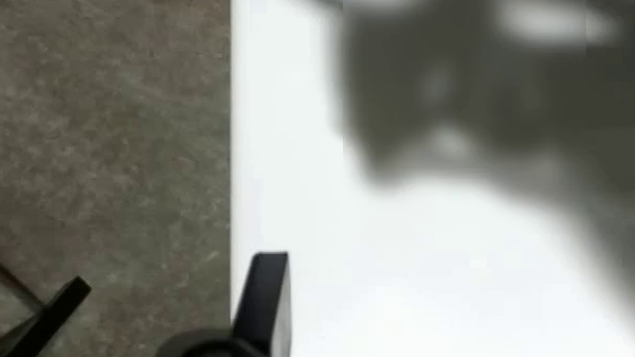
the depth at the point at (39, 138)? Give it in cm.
About 122.8 centimetres from the camera.

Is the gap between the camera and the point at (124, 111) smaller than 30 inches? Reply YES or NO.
NO

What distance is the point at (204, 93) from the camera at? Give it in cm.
That's 115.9 centimetres.

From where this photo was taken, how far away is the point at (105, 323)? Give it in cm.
140.8 centimetres, roughly.

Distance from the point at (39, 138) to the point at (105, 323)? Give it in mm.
I'd say 372 millimetres.

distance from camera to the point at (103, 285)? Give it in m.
It's 1.364 metres away.

